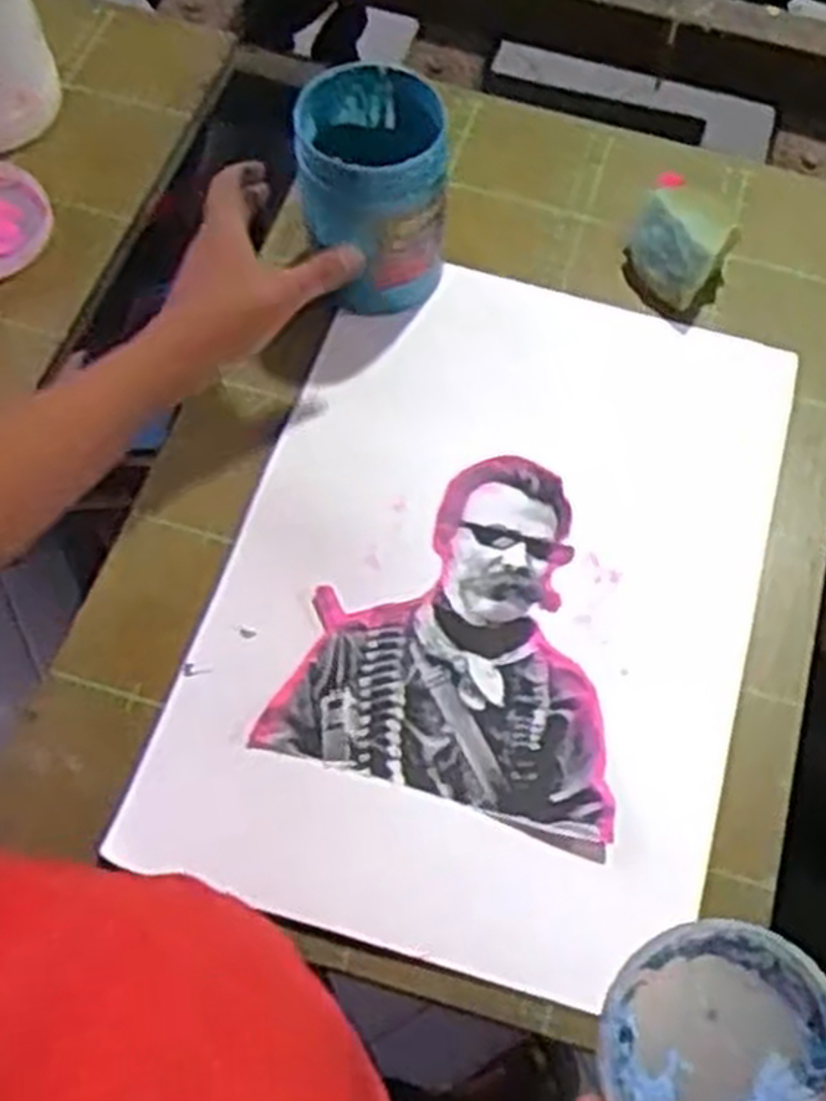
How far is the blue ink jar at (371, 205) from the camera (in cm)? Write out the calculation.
Opposite edges: (369, 63), (369, 316)
Physical size ≈ 15.5 cm
Size in pixels = 316 - 63 = 253 px
Focal length ≈ 1150 px
Depth = focal length * physical size / size in pixels = 1150 * 15.5 / 253 = 70.5 cm
